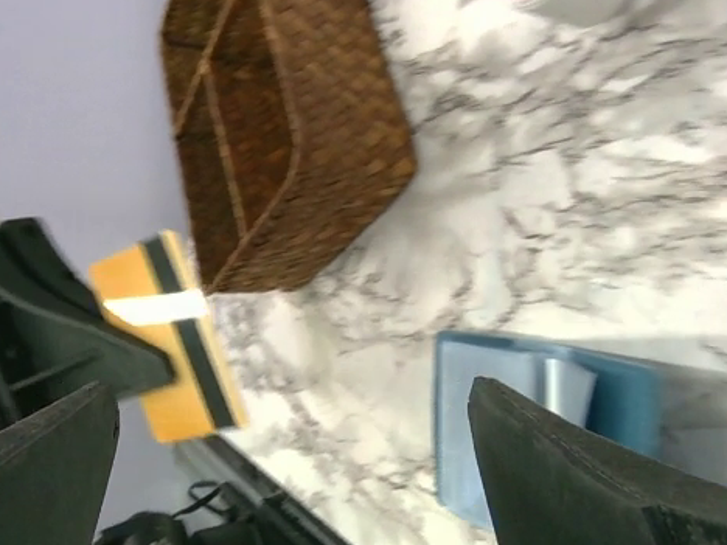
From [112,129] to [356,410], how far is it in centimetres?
50.7

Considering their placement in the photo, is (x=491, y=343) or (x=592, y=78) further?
(x=491, y=343)

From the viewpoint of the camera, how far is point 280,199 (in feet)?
1.153

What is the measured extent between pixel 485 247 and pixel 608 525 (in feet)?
0.843

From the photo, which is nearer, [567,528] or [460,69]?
[567,528]

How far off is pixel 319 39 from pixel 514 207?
0.157m

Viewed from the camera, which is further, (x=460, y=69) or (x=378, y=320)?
(x=378, y=320)

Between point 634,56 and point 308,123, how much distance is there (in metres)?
0.159

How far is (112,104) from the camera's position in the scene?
73.3cm

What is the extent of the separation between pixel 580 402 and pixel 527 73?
0.156 meters

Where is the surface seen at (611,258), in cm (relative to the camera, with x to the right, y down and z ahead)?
(10.5, -0.6, 26.8)

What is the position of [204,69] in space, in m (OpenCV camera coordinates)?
(-0.116, -0.148, 0.445)

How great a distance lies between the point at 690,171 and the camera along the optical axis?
24.1 centimetres

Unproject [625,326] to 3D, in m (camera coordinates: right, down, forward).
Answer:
(0.109, 0.023, 0.263)

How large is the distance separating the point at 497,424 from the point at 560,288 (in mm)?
180

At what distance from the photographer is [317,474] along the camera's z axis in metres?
0.488

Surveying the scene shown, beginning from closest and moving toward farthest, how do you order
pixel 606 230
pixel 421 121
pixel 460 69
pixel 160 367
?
pixel 160 367, pixel 606 230, pixel 460 69, pixel 421 121

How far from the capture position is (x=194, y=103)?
18.94 inches

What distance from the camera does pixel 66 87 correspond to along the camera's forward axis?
2.310ft

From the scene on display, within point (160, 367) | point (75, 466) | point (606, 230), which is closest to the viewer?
point (75, 466)

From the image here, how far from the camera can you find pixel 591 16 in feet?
0.832

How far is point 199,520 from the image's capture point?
25.92 inches

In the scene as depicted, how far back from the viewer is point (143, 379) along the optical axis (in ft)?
0.823
